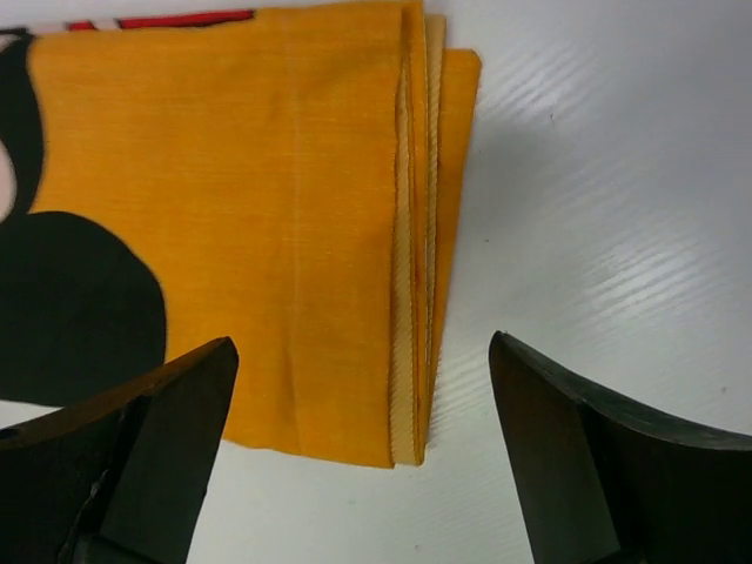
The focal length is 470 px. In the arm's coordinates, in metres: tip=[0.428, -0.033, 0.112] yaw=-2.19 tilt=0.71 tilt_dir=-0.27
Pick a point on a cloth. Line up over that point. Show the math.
Cloth: pixel (236, 212)
Where the gripper would land: (407, 299)
Gap right in the picture: about -0.080 m
Gap up in the picture: about 0.039 m
Picture right, in the arm's axes = (cos(yaw), sin(yaw)) = (cos(-2.19), sin(-2.19)) = (-0.580, -0.814)
Picture up, in the arm's axes = (-sin(yaw), cos(yaw)) = (0.814, -0.580)
Move = gap right * picture right + gap up * picture up = -0.080 * (-0.580, -0.814) + 0.039 * (0.814, -0.580) = (0.078, 0.042) m
New position = tip + move = (0.428, -0.033) + (0.078, 0.042) = (0.506, 0.009) m
Length of the move = sqrt(0.078^2 + 0.042^2) = 0.089 m
Lined up before the move (within 0.02 m)? 0.089 >= 0.02, so no
